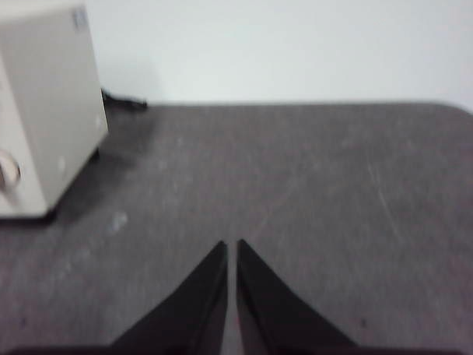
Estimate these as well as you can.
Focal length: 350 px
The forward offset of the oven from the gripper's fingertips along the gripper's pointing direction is 187 millimeters.
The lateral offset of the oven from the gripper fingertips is 168 millimeters to the left.
